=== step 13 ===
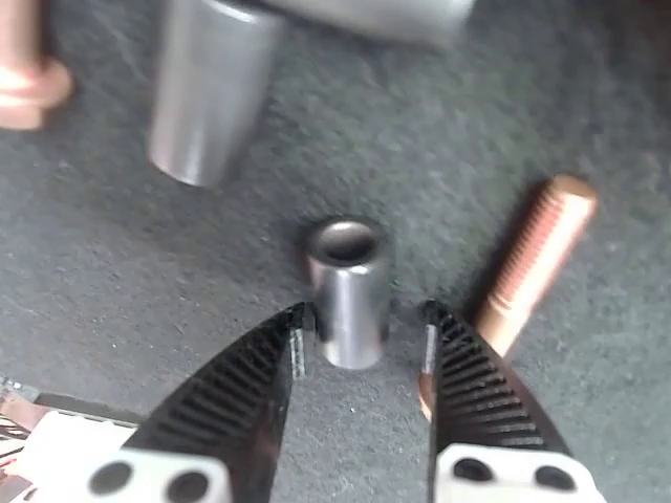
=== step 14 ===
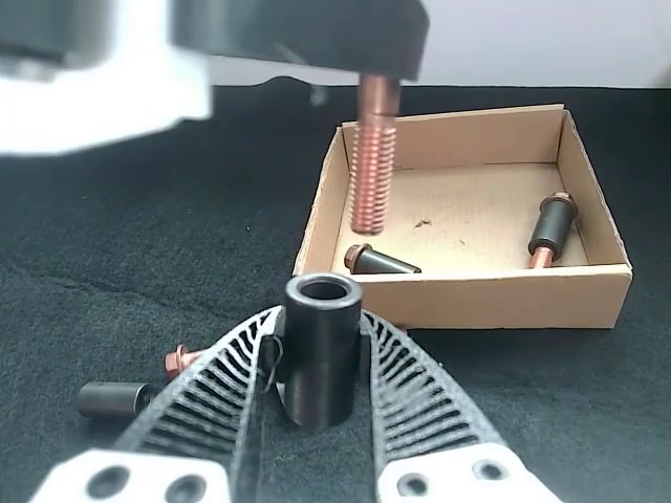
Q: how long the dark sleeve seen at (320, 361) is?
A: 42 mm.
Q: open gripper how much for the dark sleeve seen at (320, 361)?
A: 19 mm.
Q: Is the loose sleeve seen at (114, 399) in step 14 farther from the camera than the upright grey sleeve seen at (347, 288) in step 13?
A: Yes.
